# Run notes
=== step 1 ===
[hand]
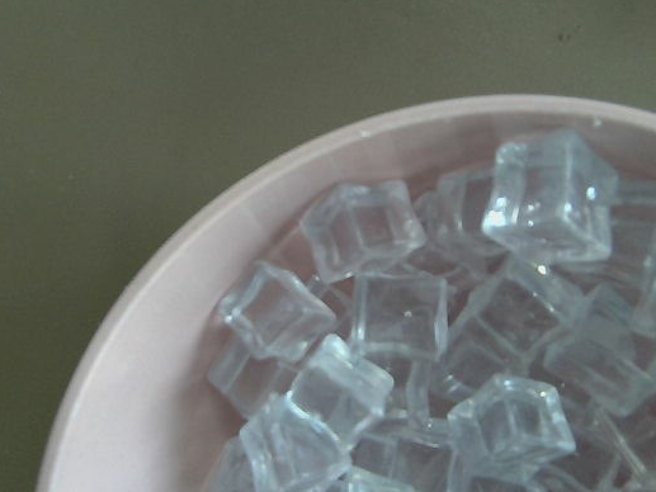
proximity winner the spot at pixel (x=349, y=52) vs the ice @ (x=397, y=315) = ice @ (x=397, y=315)
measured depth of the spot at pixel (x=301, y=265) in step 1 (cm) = 16.9
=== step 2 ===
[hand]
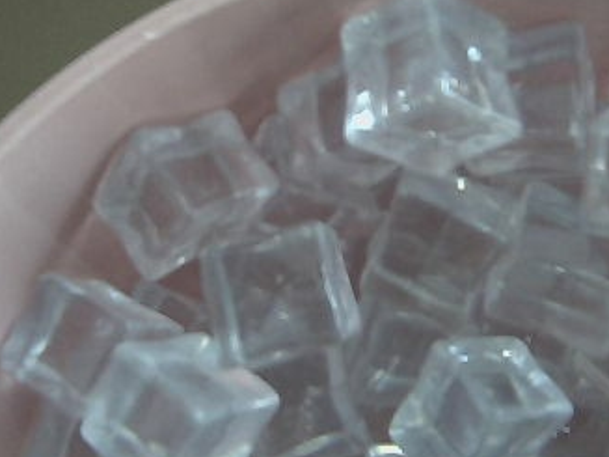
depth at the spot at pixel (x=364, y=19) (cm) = 14.1
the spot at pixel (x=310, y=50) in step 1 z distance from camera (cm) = 22.0
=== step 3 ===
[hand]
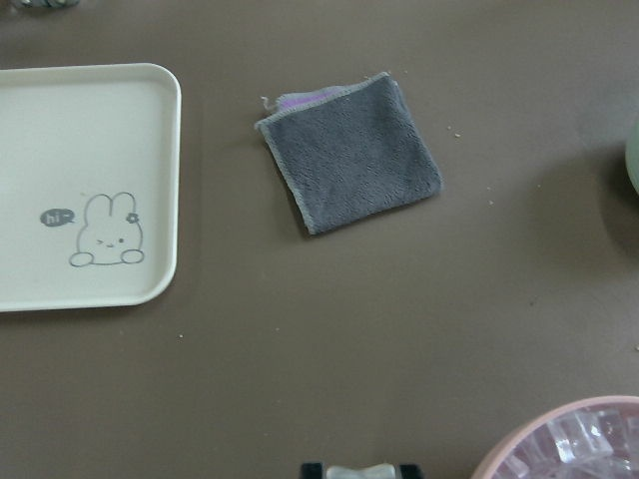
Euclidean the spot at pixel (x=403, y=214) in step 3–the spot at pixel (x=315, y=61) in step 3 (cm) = 18.8
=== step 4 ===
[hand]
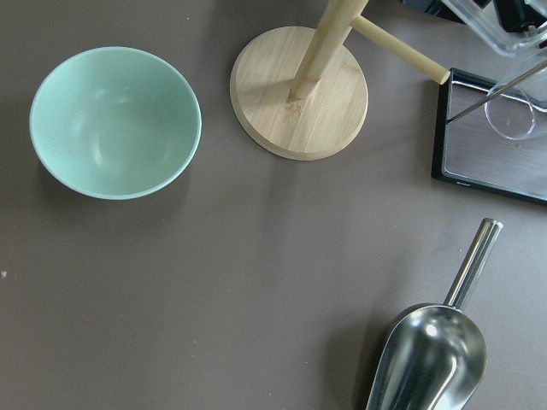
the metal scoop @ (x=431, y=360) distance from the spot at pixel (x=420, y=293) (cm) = 6.6
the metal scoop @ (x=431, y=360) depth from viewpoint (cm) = 37.2
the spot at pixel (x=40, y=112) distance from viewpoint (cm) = 32.0
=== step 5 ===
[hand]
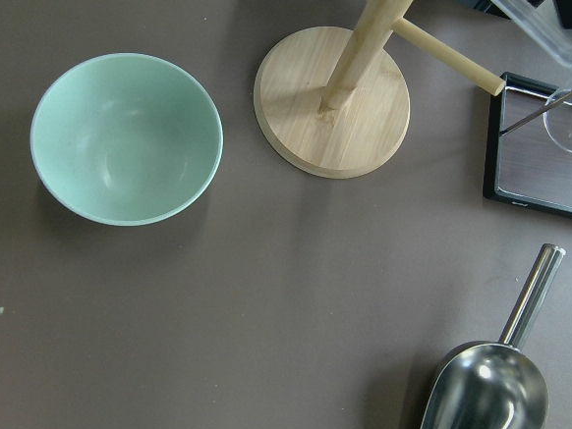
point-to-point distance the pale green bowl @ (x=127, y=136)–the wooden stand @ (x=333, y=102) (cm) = 18.0
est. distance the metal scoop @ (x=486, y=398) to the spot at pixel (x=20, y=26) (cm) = 50.9
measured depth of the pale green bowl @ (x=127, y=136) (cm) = 38.4
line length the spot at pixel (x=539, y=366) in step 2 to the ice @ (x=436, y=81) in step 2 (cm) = 6.5
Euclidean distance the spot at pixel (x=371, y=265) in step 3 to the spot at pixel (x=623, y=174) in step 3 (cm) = 24.3
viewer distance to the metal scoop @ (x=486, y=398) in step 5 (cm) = 37.2
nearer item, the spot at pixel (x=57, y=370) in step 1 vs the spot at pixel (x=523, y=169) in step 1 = spot at pixel (x=523, y=169) in step 1
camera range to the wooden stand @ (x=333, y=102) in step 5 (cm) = 40.7
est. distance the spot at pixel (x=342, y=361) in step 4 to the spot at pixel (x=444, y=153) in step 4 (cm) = 24.3
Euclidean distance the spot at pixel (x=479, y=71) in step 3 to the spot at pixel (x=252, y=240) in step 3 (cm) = 27.9
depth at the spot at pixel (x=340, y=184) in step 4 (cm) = 41.7
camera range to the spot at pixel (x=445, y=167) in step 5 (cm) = 43.9
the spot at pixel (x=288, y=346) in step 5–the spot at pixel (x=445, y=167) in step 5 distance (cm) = 22.7
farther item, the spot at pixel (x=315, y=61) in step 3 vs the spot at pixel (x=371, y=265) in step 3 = spot at pixel (x=315, y=61) in step 3
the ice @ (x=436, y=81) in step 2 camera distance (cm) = 13.2
